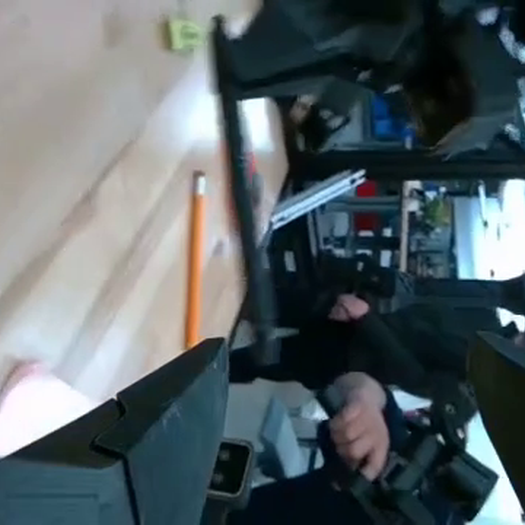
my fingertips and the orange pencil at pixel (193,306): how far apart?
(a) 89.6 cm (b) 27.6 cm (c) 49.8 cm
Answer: b
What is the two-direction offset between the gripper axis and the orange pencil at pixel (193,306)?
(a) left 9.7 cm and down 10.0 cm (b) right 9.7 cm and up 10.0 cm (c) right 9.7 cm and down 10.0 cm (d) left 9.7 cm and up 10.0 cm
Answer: a
